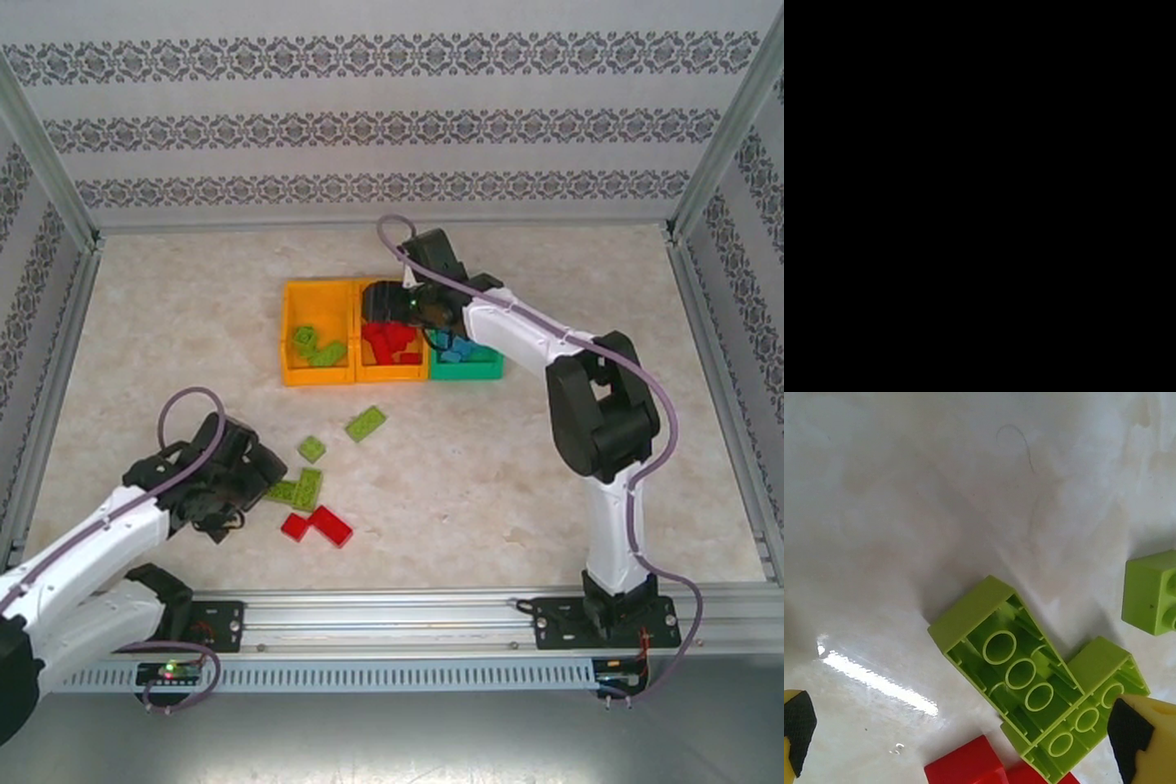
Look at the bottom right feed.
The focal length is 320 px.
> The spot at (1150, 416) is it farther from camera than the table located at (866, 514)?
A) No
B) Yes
B) Yes
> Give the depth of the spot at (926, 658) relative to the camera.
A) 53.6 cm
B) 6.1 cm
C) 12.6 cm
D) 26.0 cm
C) 12.6 cm
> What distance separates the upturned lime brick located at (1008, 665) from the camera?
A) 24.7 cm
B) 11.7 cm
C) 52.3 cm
B) 11.7 cm
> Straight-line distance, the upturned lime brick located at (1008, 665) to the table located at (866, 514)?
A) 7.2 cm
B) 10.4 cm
A) 7.2 cm
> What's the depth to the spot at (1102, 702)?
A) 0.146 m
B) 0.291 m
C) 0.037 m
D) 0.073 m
A) 0.146 m
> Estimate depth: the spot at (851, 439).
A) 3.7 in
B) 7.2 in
A) 3.7 in
